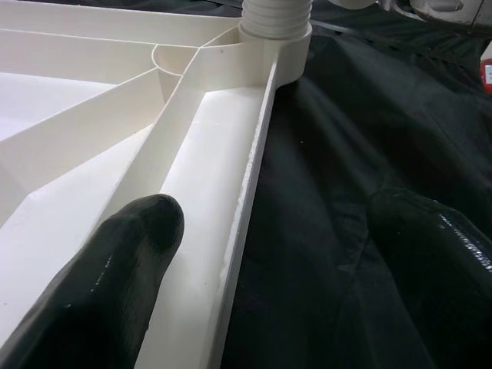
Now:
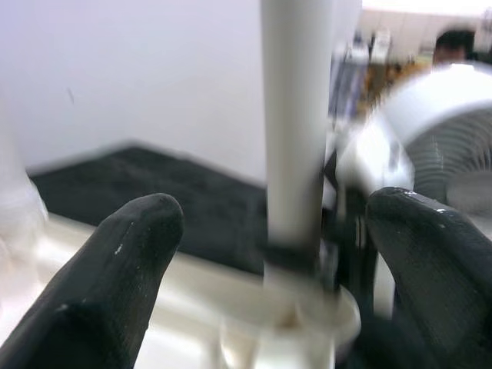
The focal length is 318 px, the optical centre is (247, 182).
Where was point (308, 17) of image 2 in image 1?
out of view
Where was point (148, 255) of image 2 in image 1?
on the gripper
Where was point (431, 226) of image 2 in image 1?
on the gripper
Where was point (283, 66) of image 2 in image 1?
out of view
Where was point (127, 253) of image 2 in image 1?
on the gripper
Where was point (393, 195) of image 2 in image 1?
on the gripper
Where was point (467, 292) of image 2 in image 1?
on the gripper
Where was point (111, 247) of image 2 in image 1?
on the gripper
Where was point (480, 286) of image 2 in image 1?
on the gripper
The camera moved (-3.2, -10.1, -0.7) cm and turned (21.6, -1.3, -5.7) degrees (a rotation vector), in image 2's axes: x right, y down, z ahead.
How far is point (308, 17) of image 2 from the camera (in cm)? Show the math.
In image 1: out of view, so can't triangulate
Estimated depth ≈ 15.1 cm
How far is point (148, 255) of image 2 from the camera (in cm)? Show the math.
In image 1: it moves with the camera, so can't triangulate
Estimated depth ≈ 7.3 cm
